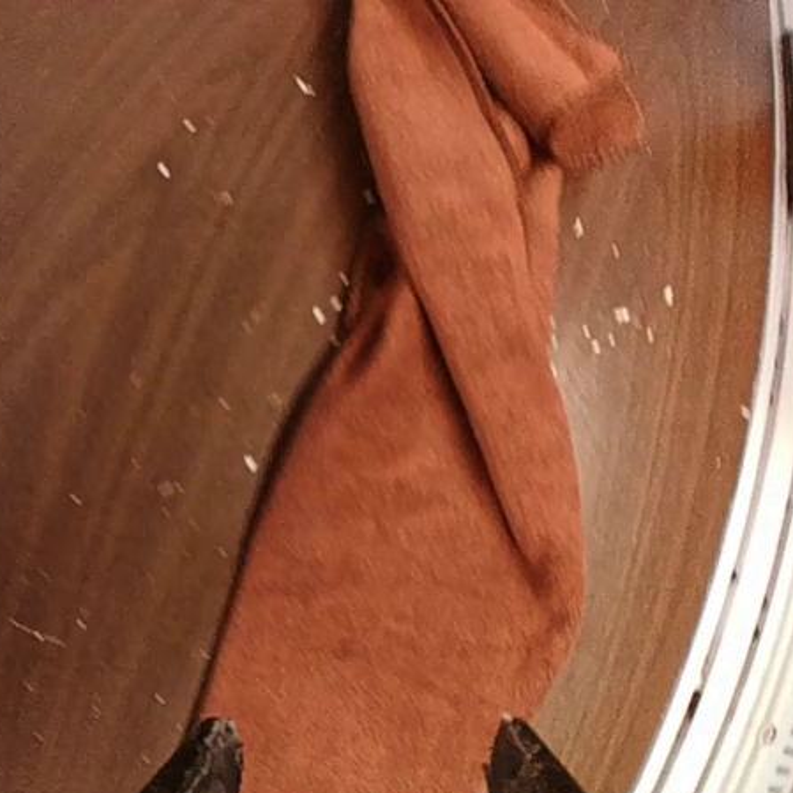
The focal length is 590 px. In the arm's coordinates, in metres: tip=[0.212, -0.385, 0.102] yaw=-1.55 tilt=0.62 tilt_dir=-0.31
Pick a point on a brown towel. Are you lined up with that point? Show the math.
Brown towel: at (408, 604)
Where the gripper would land if lowered straight down: (299, 654)
Error right in the picture ≈ 0.034 m
Error up in the picture ≈ 0.015 m
Picture right, in the arm's axes = (cos(yaw), sin(yaw)) = (cos(-1.55), sin(-1.55)) = (0.021, -1.000)
Picture up, in the arm's axes = (-sin(yaw), cos(yaw)) = (1.000, 0.021)
Move = error right · picture right + error up · picture up = 0.034 · (0.021, -1.000) + 0.015 · (1.000, 0.021) = (0.016, -0.034) m
Target = tip + move = (0.212, -0.385) + (0.016, -0.034) = (0.228, -0.419) m
Distance to move = √(0.016² + (-0.034)²) = 0.038 m
Lined up (within 0.02 m)? 0.038 ≥ 0.02, so no
